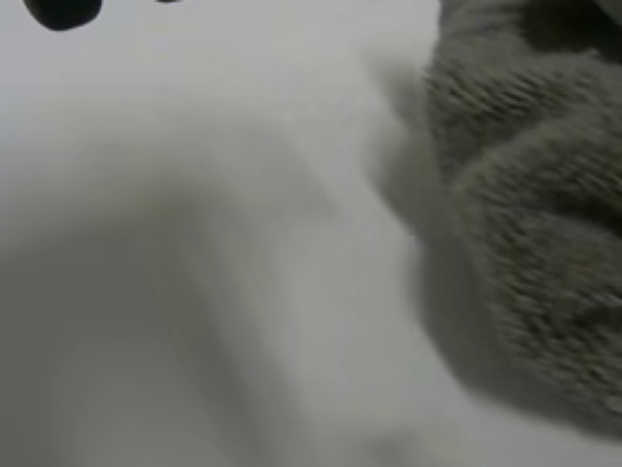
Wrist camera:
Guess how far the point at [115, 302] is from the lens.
About 12.2 inches
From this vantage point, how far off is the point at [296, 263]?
About 13.0 inches
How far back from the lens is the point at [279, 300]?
About 12.5 inches
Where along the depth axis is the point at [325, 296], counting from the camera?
About 12.6 inches
